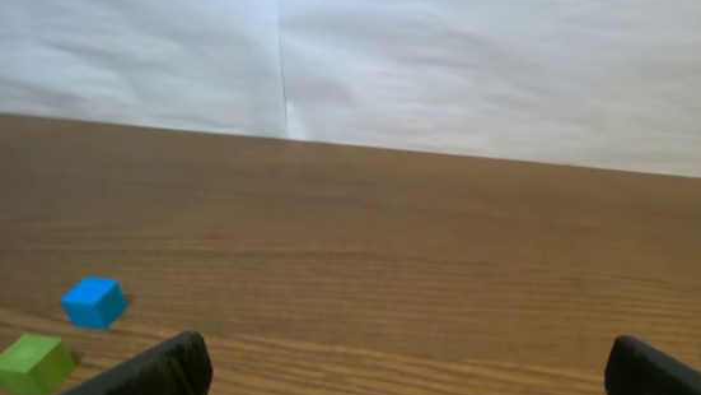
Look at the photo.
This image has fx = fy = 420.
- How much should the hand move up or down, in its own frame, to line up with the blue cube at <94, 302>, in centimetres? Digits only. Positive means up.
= -11.5
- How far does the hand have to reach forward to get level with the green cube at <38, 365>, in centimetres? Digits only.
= 10.7
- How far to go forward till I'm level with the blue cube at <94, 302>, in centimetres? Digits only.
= 16.1
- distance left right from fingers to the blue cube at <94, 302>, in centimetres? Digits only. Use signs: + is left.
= 22.8
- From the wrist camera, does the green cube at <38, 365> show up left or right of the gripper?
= left
